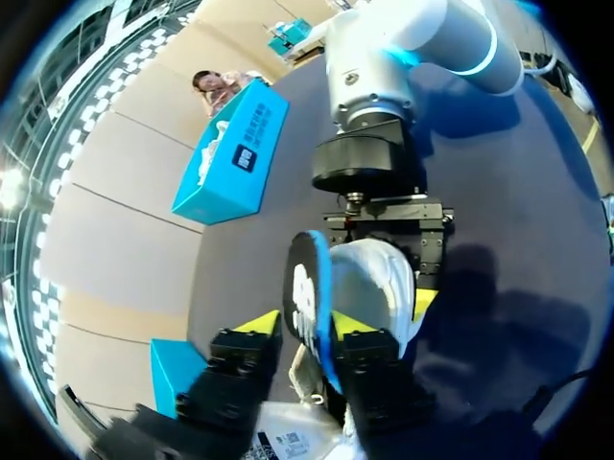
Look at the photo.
[INFO] the spot at x=430, y=195 observed depth: 21.0 cm
[INFO] the spot at x=433, y=317 to the white shoe at pixel x=379, y=278 dist: 11.4 cm
[INFO] camera range to the spot at x=174, y=218: 155.1 cm
